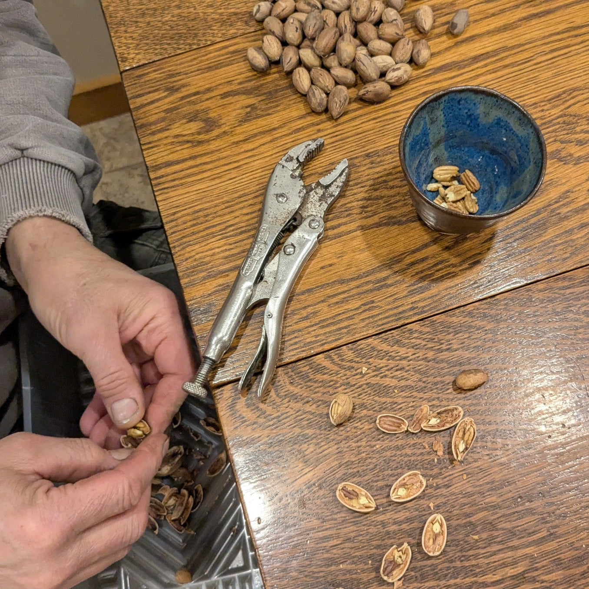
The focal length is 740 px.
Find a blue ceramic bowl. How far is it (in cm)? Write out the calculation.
Pixel: (474, 150)
Edges: (401, 135), (544, 173)
Size in the image = √((544 - 401)² + (173 - 135)²) = 148 px
Real size ≈ 11.7 cm
Distance from the camera = focal length × real size / size in the image = 740 × 11.7 / 148 = 58.5 cm
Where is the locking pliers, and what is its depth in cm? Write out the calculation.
Pixel: (278, 269)
Edges: (202, 397), (322, 140)
Size in the image = √((322 - 202)² + (397 - 140)²) = 284 px
Real size ≈ 22.1 cm
Distance from the camera = focal length × real size / size in the image = 740 × 22.1 / 284 = 57.6 cm
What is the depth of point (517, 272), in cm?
58.3
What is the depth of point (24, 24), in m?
0.667
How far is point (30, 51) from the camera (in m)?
0.657
